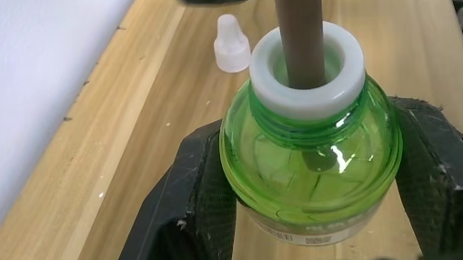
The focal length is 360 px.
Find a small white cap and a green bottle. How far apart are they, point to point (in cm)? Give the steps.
Small white cap: at (232, 44), depth ≈ 28.3 cm
Green bottle: at (311, 156), depth ≈ 7.5 cm
Offset in the image plane ≈ 7.2 cm
Depth offset = 28.3 − 7.5 = 20.8 cm
Distance = √(offset in the image plane² + depth offset²) = √(7.2² + 20.8²) = 22.0 cm
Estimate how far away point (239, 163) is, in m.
0.079
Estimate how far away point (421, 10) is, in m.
0.347
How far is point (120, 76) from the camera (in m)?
0.295
